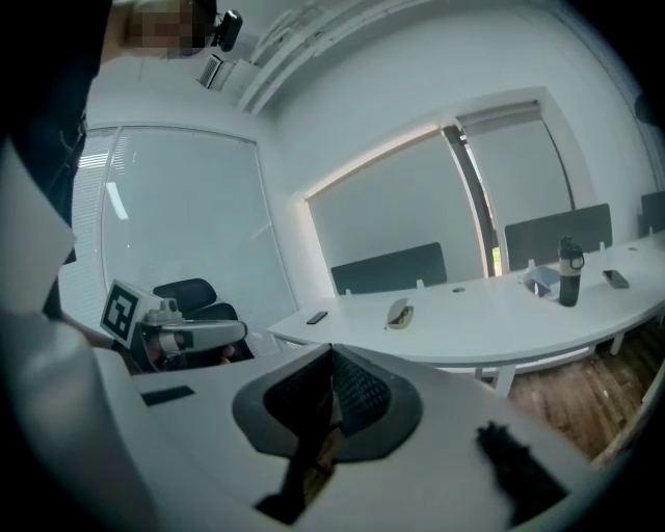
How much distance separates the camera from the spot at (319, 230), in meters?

The spot at (319, 230) has a depth from the camera of 1.470 meters.

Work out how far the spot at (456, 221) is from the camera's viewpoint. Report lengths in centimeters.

The distance between the lens and the spot at (456, 221) is 82.0 centimeters.

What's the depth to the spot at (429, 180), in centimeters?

The estimated depth of the spot at (429, 180) from the camera is 85.3 centimeters.

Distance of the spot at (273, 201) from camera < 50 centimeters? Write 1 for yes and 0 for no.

0

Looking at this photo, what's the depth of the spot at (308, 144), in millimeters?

The spot at (308, 144) lies at roughly 1184 millimeters from the camera.

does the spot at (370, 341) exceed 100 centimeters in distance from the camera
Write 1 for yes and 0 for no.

0

